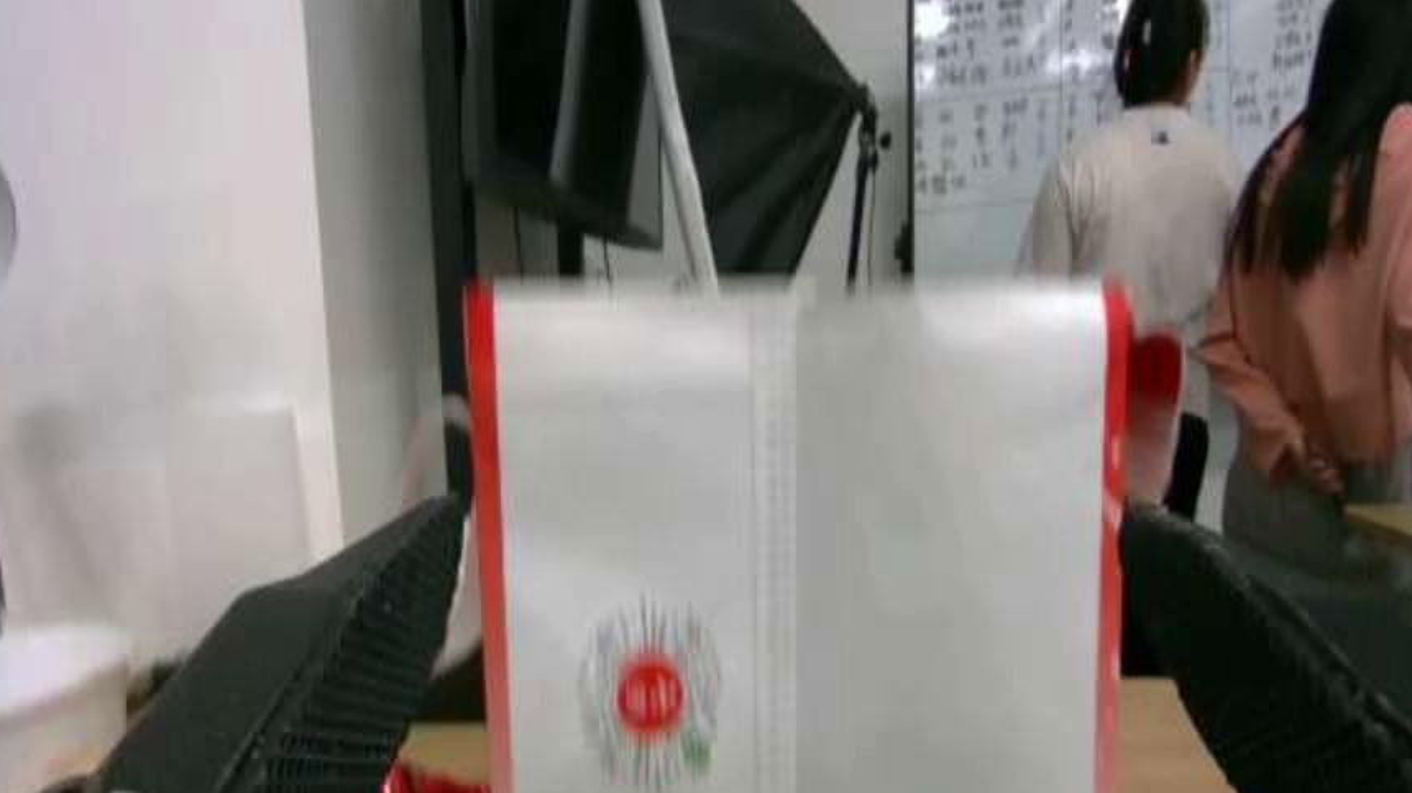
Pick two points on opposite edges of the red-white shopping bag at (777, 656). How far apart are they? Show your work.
Physical span ~ 18.6 cm
Endpoints: (487, 658), (1117, 654)
Span in the image = sqrt((1117 - 487)**2 + (658 - 654)**2) = 630 px
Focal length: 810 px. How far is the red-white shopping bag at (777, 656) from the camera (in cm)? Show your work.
Distance = focal length * physical span / span in the image = 810 * 18.6 / 630 = 23.9 cm
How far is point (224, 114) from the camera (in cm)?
82.9
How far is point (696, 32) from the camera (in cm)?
125.2
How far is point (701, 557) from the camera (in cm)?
24.4
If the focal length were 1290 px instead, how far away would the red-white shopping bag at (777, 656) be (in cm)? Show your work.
Distance = focal length * physical span / span in the image = 1290 * 18.6 / 630 = 38.1 cm
